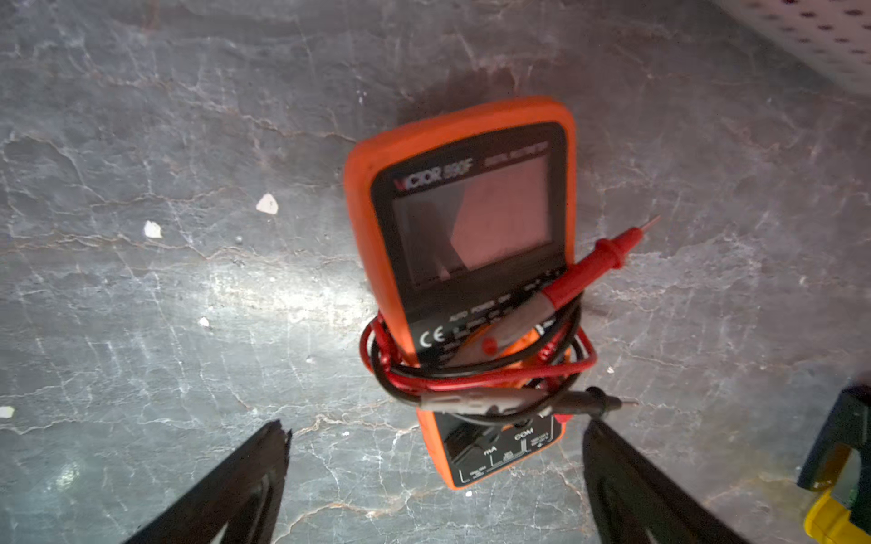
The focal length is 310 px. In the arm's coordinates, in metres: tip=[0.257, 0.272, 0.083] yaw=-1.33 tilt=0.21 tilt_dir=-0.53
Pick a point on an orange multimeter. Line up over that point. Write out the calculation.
Orange multimeter: at (461, 184)
Going straight down, the gripper lands at: (426, 408)
Offset right in the picture ≈ 0.012 m
Offset up in the picture ≈ 0.070 m
Picture right, in the arm's axes = (cos(yaw), sin(yaw)) = (cos(-1.33), sin(-1.33)) = (0.238, -0.971)
Picture up, in the arm's axes = (-sin(yaw), cos(yaw)) = (0.971, 0.238)
Move = offset right * picture right + offset up * picture up = 0.012 * (0.238, -0.971) + 0.070 * (0.971, 0.238) = (0.071, 0.005) m
Target = tip + move = (0.257, 0.272) + (0.071, 0.005) = (0.328, 0.277) m
Length of the move = sqrt(0.071^2 + 0.005^2) = 0.071 m
Already lined up (within 0.02 m)? 0.071 >= 0.02, so no
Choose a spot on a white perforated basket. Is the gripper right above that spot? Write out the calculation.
White perforated basket: at (785, 21)
Going straight down, the gripper lands at: (426, 408)
Offset right in the picture ≈ 0.148 m
Offset up in the picture ≈ 0.128 m
Picture right, in the arm's axes = (cos(yaw), sin(yaw)) = (cos(-1.33), sin(-1.33)) = (0.238, -0.971)
Picture up, in the arm's axes = (-sin(yaw), cos(yaw)) = (0.971, 0.238)
Move = offset right * picture right + offset up * picture up = 0.148 * (0.238, -0.971) + 0.128 * (0.971, 0.238) = (0.160, -0.113) m
Target = tip + move = (0.257, 0.272) + (0.160, -0.113) = (0.417, 0.159) m
Length of the move = sqrt(0.160^2 + (-0.113)^2) = 0.196 m
Lined up (within 0.02 m)? 0.196 >= 0.02, so no
